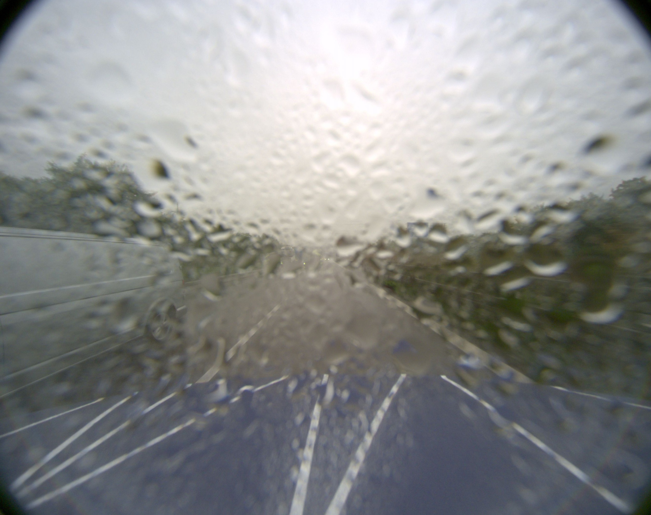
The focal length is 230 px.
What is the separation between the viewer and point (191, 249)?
32.6 meters

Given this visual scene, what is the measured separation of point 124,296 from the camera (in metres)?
3.49

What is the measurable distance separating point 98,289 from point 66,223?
22628mm

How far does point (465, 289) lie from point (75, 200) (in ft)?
92.4

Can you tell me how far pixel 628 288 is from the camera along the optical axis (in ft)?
13.4

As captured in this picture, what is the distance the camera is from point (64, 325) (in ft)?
8.66

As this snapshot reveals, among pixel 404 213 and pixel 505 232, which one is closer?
pixel 505 232

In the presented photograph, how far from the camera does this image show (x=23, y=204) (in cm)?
1510

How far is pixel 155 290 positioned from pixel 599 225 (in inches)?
1520

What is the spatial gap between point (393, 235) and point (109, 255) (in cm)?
5033

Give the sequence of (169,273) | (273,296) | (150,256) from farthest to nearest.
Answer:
(273,296) > (169,273) > (150,256)

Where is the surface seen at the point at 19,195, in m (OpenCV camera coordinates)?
(-20.05, -4.21, 14.93)

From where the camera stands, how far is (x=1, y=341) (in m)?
2.17

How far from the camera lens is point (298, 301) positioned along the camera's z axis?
336 inches

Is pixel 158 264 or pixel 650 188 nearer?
pixel 158 264

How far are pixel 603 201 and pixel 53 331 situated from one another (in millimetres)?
42209

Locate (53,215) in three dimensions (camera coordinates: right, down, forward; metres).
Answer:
(-20.42, -3.32, 17.08)

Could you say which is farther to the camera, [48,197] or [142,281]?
[48,197]

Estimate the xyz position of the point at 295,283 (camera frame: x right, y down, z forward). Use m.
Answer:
(-1.21, 0.91, 9.02)

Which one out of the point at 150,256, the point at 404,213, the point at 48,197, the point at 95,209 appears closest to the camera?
the point at 150,256

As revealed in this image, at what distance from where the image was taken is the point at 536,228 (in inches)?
1224

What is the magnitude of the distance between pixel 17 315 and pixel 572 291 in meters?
6.93

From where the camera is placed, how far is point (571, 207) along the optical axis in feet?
89.6
